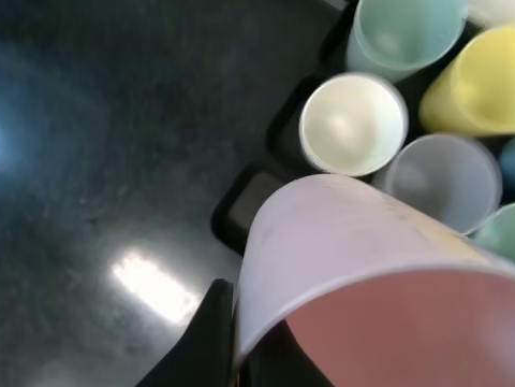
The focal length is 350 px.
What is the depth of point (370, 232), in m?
0.082
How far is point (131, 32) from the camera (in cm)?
36.6
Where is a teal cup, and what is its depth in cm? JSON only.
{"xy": [407, 30], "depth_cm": 26.5}
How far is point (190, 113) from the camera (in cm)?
35.6
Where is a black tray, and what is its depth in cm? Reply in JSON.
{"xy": [288, 167], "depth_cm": 34.3}
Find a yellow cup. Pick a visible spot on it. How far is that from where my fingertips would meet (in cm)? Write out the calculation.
Where the fingertips would meet: at (221, 323), depth ≈ 9.6 cm
Yellow cup: at (498, 92), depth ≈ 25.6 cm
Forward = object depth - fingertip depth = 25.6 - 9.6 = 16.0 cm
Right of the fingertips ≈ 20.6 cm
Down from the fingertips ≈ -11.1 cm
Straight-line distance = √(forward² + right² + down²) = √(16.0² + 20.6² + (-11.1)²) = 28.3 cm
